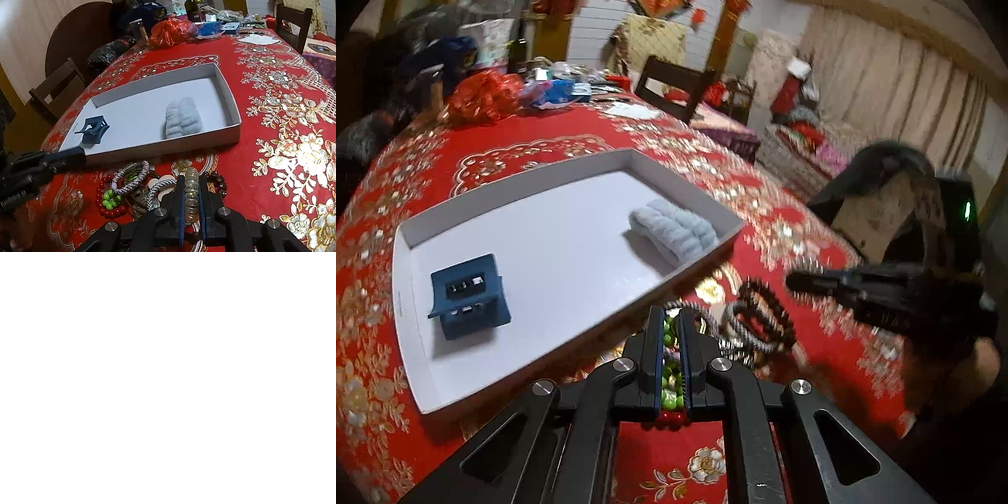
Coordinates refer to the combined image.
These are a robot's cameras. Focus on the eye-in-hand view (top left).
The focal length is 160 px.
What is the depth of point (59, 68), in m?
0.677
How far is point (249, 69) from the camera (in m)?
0.342
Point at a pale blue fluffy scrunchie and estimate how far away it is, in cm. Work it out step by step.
Position in the image: (182, 118)
Edge pixels: (165, 121), (199, 113)
Size in pixels = √((199 - 165)² + (121 - 113)²) = 35 px
Actual size ≈ 4.8 cm
Depth = focal length · actual size / size in pixels = 160 · 4.8 / 35 = 21.9 cm
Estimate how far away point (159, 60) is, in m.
0.518
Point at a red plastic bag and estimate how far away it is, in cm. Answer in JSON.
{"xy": [170, 29], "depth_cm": 58.7}
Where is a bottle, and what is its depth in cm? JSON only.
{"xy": [191, 4], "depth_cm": 67.5}
